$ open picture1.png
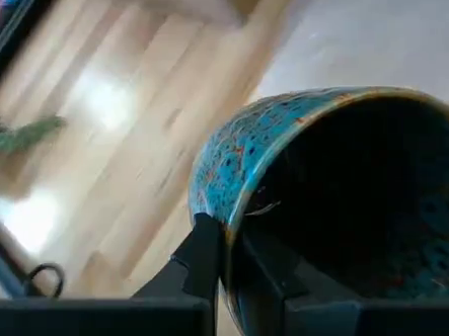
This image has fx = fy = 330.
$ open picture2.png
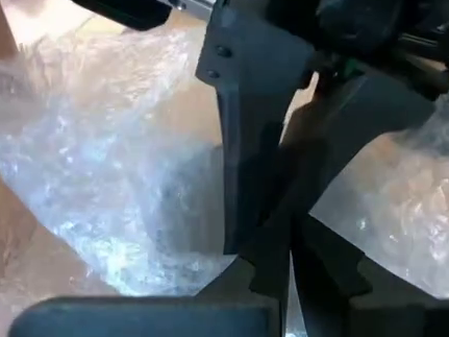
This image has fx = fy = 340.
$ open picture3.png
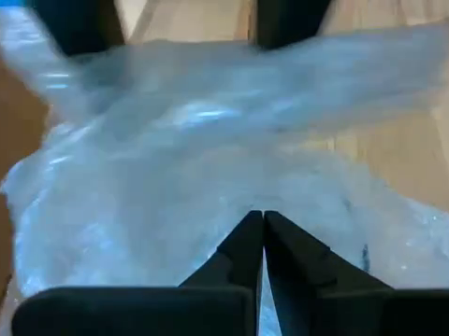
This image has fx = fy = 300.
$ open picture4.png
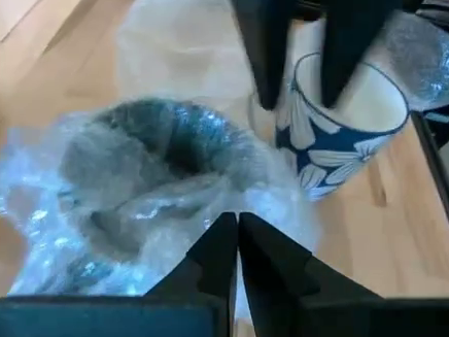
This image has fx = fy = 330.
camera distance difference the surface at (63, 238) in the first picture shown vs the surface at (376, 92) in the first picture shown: 23.9 centimetres
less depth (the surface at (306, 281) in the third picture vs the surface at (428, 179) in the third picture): the surface at (306, 281) in the third picture
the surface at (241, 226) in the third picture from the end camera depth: 13.8 centimetres
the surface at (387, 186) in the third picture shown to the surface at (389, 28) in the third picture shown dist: 20.9 centimetres
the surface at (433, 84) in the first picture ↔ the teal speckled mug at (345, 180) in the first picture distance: 17.7 centimetres
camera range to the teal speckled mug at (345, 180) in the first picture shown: 16.4 centimetres
